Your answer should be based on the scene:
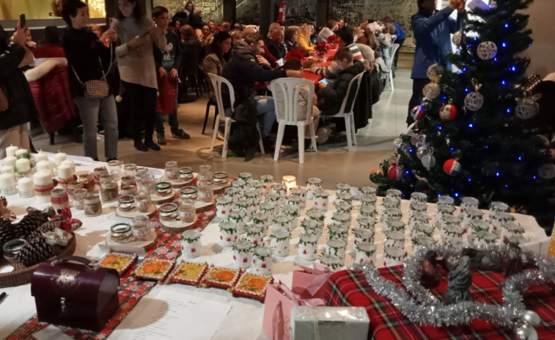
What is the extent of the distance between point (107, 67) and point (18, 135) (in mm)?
1102

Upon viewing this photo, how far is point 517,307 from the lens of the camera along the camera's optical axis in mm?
1011

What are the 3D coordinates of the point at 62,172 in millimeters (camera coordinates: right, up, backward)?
(-1050, -11, -2203)

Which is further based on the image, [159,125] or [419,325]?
[159,125]

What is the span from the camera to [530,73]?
147 inches

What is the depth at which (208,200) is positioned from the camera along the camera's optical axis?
206cm

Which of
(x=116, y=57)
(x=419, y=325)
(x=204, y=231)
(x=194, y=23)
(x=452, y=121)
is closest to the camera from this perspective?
(x=419, y=325)

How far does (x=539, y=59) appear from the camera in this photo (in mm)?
3688

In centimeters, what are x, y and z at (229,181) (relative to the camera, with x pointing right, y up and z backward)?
(-25, -6, -230)

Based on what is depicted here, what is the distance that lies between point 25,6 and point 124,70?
387 cm

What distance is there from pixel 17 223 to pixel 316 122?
363 cm

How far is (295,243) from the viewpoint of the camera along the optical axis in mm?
1768

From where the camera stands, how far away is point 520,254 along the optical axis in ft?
4.00

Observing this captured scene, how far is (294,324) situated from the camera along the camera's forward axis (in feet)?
3.34

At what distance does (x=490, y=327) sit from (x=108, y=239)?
4.29 feet

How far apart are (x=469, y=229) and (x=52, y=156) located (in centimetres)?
227

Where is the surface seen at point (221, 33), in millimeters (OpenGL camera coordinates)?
(-633, 1529, -5055)

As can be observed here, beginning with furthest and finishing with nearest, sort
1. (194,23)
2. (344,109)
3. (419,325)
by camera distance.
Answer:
(194,23)
(344,109)
(419,325)

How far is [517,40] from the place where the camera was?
2.44 m

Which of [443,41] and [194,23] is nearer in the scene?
[443,41]

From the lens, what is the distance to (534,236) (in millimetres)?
1881

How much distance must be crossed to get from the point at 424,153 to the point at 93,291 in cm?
210

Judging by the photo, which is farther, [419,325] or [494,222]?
[494,222]
